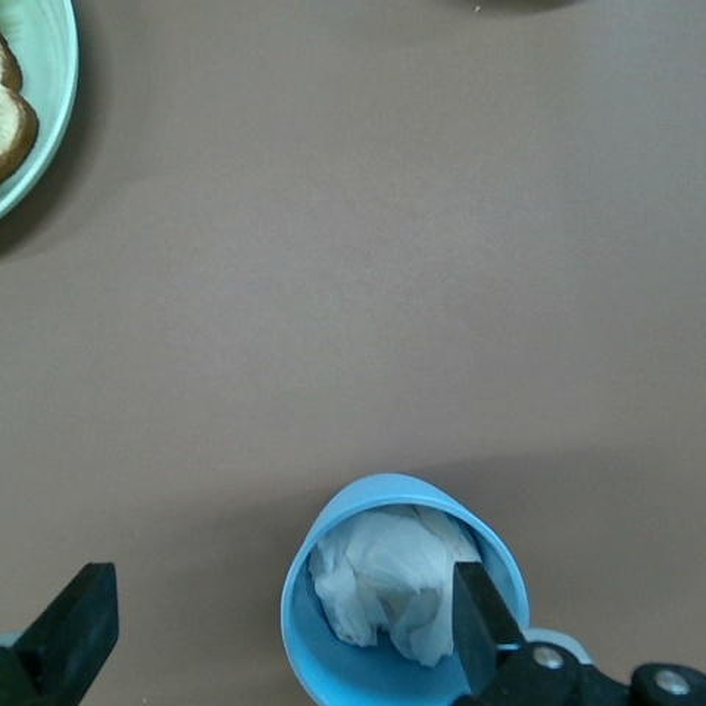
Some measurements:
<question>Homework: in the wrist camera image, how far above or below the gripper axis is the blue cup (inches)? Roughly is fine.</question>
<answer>down 2 inches</answer>
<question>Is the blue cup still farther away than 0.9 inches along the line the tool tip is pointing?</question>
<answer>yes</answer>
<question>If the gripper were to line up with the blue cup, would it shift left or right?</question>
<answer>right</answer>
